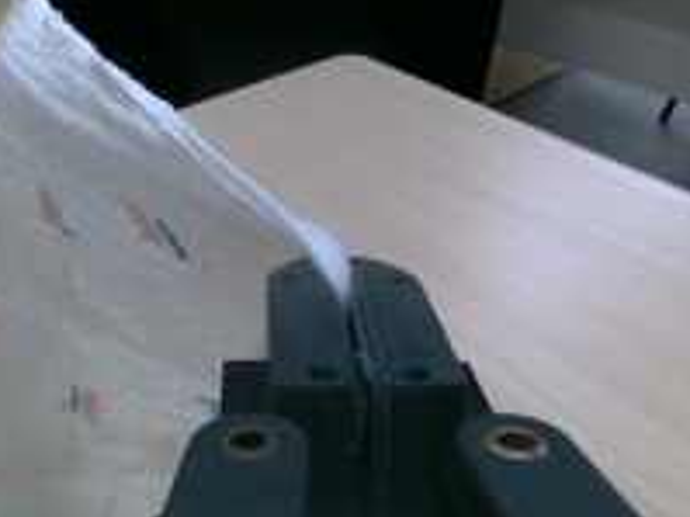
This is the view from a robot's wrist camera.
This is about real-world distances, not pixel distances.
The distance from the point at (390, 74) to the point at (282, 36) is 19 inches.
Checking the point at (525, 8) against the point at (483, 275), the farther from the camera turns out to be the point at (525, 8).
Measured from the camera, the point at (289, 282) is 4 inches away.
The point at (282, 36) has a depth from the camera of 46 inches.
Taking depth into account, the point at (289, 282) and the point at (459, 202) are 17 inches apart.
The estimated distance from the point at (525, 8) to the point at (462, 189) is 54 inches.
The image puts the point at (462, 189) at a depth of 22 inches.
